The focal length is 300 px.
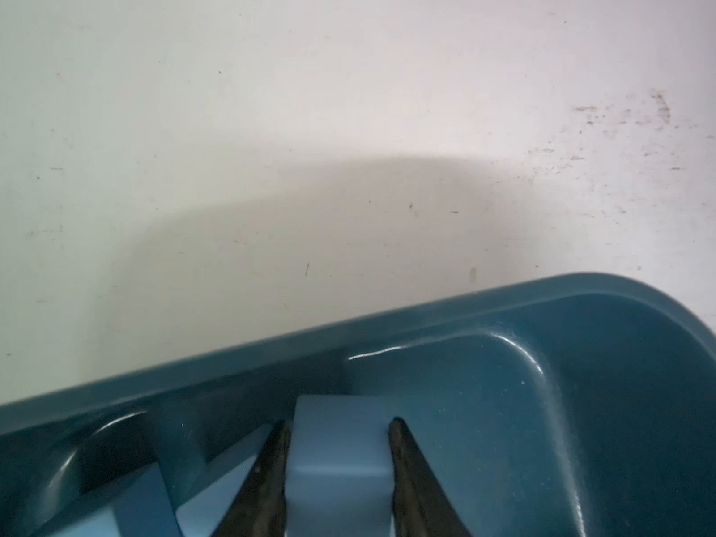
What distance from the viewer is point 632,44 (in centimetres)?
18.7

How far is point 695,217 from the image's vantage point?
177mm

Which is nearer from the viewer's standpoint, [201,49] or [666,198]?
[201,49]

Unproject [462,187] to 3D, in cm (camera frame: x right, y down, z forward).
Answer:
(5.2, -3.8, 15.3)

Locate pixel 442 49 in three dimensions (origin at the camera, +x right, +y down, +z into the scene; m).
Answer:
(0.045, -0.111, 0.164)

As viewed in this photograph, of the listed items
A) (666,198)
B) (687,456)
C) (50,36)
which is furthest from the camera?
(666,198)

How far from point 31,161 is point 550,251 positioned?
24.4cm

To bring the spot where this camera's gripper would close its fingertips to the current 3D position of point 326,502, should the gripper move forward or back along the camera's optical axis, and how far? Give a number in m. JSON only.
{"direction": "back", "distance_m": 0.022}

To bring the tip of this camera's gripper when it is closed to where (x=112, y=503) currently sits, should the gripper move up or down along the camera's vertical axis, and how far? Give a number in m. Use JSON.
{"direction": "down", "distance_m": 0.020}

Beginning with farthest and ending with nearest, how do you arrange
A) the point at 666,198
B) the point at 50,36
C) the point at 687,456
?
the point at 666,198 > the point at 50,36 > the point at 687,456

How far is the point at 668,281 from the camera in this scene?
168 mm

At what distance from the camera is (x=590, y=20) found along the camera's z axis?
18.4 centimetres

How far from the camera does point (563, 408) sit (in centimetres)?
14.4

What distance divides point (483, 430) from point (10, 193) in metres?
0.229

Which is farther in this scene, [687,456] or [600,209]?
[600,209]

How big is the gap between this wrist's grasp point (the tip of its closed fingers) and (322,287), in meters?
0.057

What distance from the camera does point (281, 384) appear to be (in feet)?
0.404

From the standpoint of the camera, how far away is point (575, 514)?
14.3 centimetres

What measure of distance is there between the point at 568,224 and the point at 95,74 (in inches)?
9.47

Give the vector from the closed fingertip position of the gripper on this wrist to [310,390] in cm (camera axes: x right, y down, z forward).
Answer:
(-1.5, -0.1, 3.0)

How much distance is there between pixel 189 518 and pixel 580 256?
0.637 feet

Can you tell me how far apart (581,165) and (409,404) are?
0.149 metres

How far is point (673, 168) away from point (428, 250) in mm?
154

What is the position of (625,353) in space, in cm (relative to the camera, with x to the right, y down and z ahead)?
(9.1, 2.7, 10.9)

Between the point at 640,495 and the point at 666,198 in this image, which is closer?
the point at 640,495

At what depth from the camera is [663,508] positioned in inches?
4.58

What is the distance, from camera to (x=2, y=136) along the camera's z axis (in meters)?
0.122
